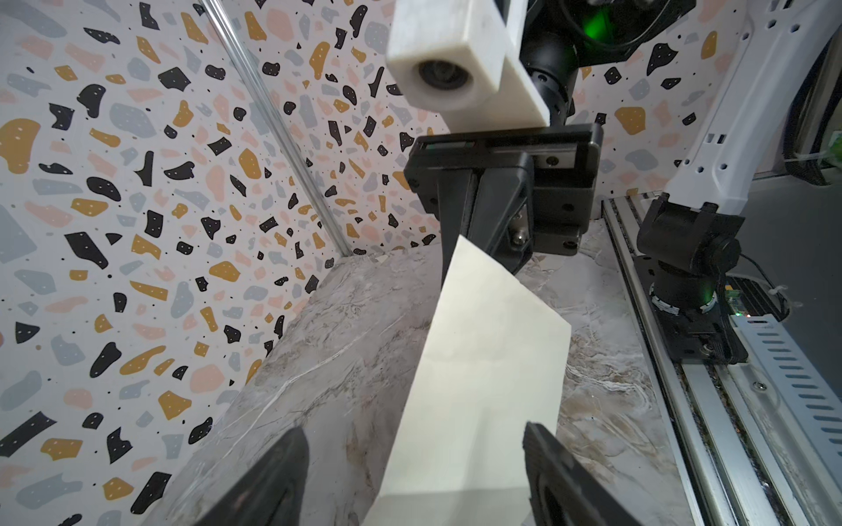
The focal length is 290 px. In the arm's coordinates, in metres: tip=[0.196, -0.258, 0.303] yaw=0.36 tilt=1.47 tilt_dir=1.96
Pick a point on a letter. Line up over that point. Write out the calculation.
Letter: pixel (483, 346)
Going straight down, the gripper lands at: (441, 493)
Gap right in the image ≈ 0.029 m
Gap up in the image ≈ 0.041 m
Image right, in the arm's axes = (cos(yaw), sin(yaw)) = (cos(0.36), sin(0.36)) = (0.936, 0.352)
Image up, in the arm's axes = (-sin(yaw), cos(yaw)) = (-0.352, 0.936)
Move = gap right × image right + gap up × image up = 0.029 × (0.936, 0.352) + 0.041 × (-0.352, 0.936) = (0.013, 0.049) m
Target = tip + move = (0.196, -0.258) + (0.013, 0.049) = (0.209, -0.209) m
Length of the move = √(0.013² + 0.049²) = 0.051 m
Lined up before moving (within 0.02 m)? 0.051 ≥ 0.02, so no
